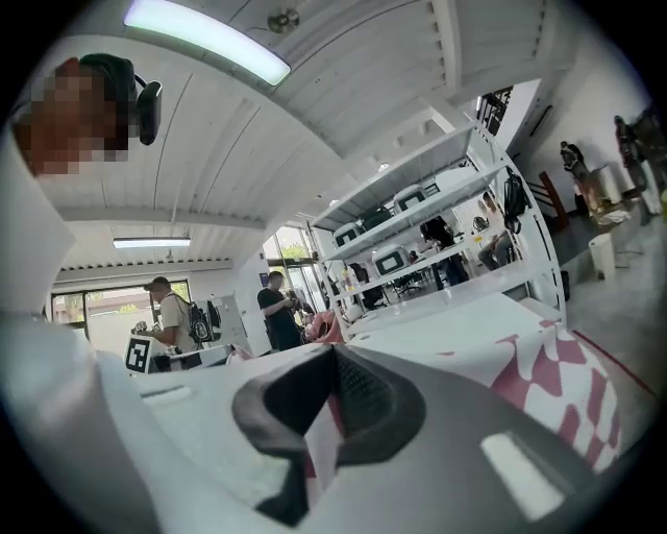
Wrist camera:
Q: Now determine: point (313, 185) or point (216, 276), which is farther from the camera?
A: point (216, 276)
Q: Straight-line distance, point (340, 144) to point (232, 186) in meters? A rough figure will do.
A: 1.7
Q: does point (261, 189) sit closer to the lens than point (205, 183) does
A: nope
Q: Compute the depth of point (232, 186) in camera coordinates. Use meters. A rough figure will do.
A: 1.9
